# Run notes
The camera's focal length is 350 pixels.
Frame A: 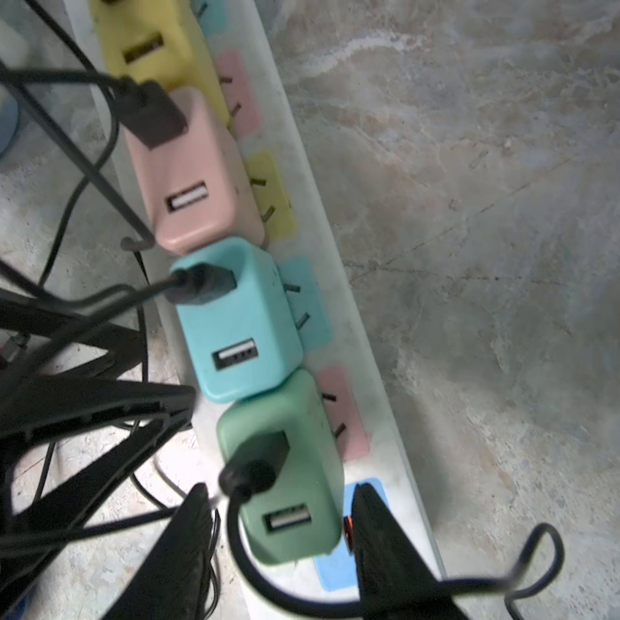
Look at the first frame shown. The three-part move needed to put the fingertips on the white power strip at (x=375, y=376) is thirty-eight millimetres to the right, five millimetres up and forty-seven millimetres forward.
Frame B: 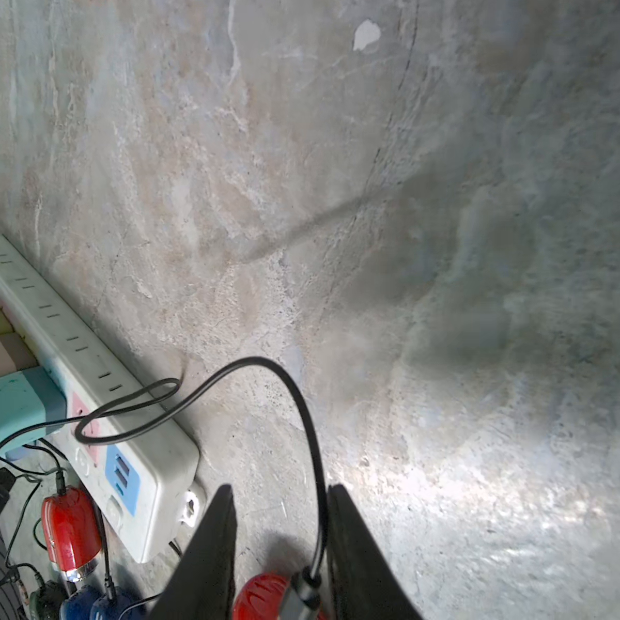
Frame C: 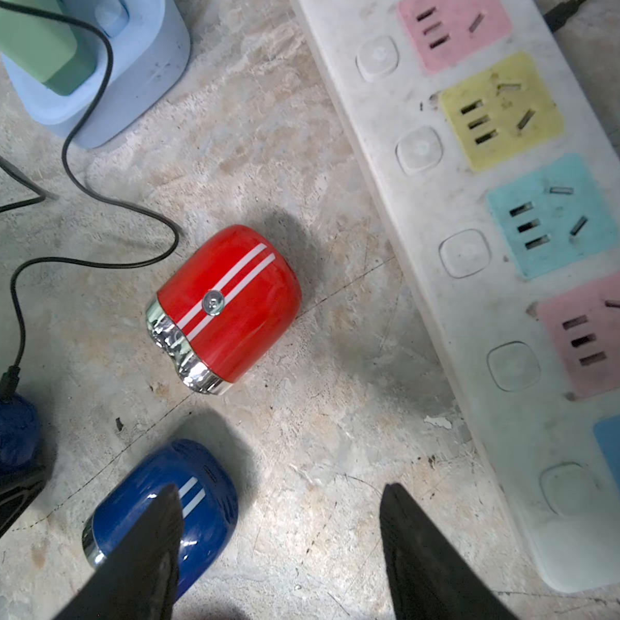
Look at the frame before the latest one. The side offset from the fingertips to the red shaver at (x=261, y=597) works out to seven millimetres to the left.
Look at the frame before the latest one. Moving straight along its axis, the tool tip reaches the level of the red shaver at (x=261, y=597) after twenty-six millimetres.
